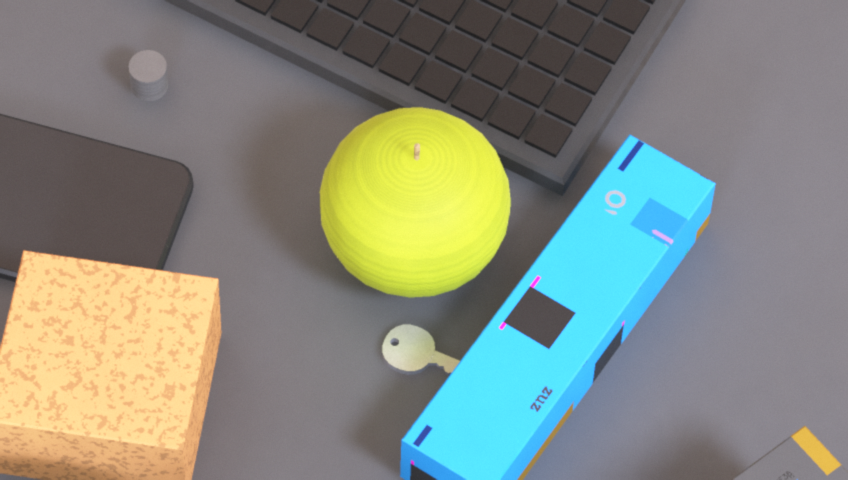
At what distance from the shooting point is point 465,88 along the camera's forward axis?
1669 millimetres

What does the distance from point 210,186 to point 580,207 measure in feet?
0.56

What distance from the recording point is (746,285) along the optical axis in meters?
1.64

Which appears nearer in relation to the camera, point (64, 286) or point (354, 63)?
point (64, 286)

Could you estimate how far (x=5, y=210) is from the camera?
1643 millimetres

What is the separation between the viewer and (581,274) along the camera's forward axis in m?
1.60

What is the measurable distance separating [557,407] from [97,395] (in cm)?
19.7

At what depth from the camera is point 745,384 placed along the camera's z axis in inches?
63.67

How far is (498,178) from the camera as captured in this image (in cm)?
159.7

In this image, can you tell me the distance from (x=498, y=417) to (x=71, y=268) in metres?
0.20

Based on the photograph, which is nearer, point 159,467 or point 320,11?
point 159,467

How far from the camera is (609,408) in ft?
5.28

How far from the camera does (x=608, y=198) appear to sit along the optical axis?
1618 mm

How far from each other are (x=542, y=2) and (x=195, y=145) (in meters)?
0.17

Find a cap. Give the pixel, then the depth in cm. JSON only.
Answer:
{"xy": [148, 75], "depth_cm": 166.9}

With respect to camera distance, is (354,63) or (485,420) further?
(354,63)

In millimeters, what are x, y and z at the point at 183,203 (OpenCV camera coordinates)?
(-108, -16, 1648)

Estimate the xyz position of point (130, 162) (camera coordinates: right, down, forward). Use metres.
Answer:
(-0.133, -0.035, 1.657)

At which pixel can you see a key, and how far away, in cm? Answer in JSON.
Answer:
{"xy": [414, 351], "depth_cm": 161.8}
